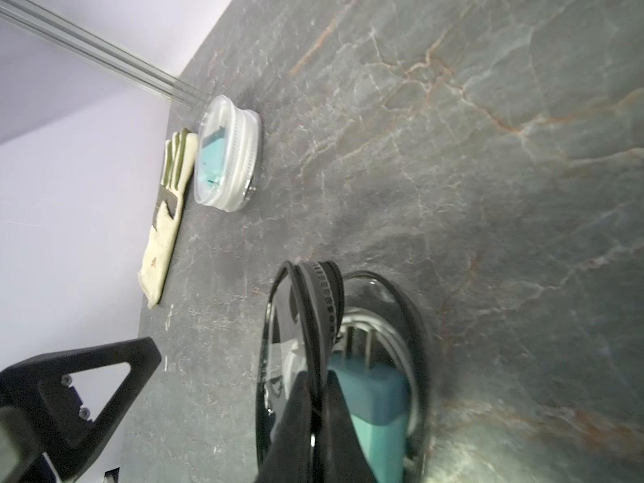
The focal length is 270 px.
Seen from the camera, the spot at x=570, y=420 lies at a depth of 96 millimeters.
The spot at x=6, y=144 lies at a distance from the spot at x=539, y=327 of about 685 millimeters.
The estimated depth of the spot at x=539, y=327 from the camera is 104 millimeters.
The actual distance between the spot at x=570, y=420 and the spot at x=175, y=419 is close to 360 millimeters.
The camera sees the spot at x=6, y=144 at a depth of 410 millimeters.
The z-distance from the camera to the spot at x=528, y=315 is 106 millimeters.
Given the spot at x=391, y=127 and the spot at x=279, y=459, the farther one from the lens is the spot at x=391, y=127.
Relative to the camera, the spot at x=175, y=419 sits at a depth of 312 millimeters.
